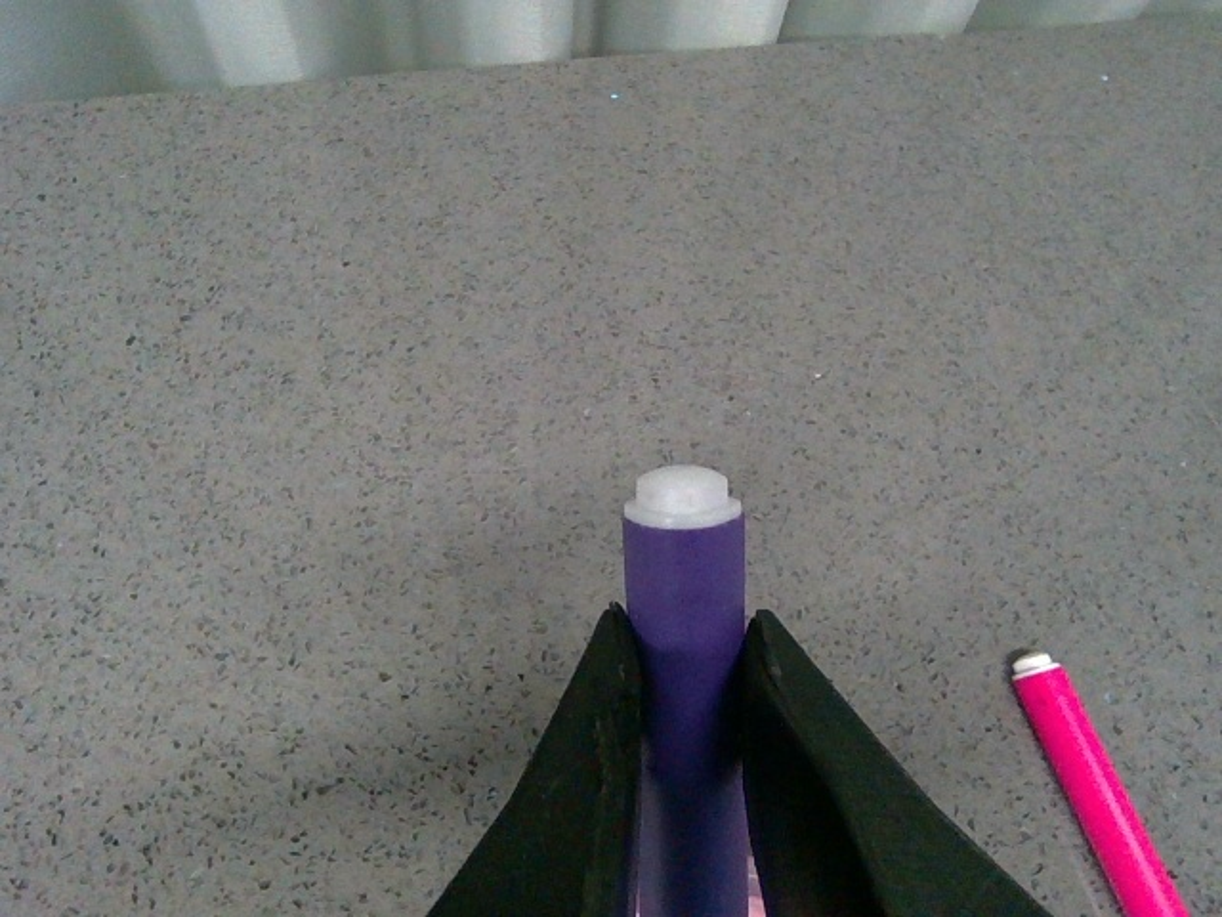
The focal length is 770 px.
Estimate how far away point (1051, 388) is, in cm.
30.6
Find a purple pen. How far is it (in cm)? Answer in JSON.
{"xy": [684, 533], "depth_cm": 8.8}
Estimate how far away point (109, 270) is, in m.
0.287
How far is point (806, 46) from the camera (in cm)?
41.1
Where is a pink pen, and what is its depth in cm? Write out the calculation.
Pixel: (1100, 803)
Endpoints: (1069, 804), (1119, 779)
Apparent span = √((1119 − 1069)² + (804 − 779)²) = 56 px
Physical span ≈ 1.6 cm
Depth = focal length × physical span / apparent span = 770 × 1.6 / 56 = 22.0 cm
